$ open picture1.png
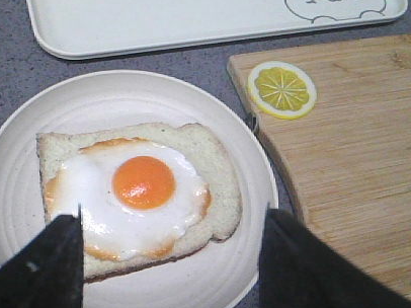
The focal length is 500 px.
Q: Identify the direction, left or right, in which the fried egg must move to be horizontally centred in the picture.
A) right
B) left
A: A
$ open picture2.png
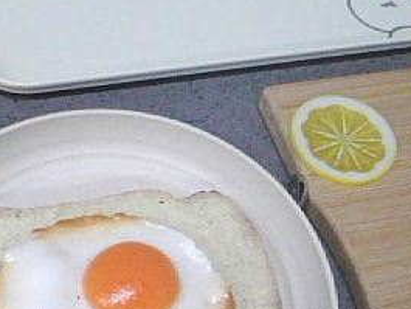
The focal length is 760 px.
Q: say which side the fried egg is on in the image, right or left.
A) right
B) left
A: B
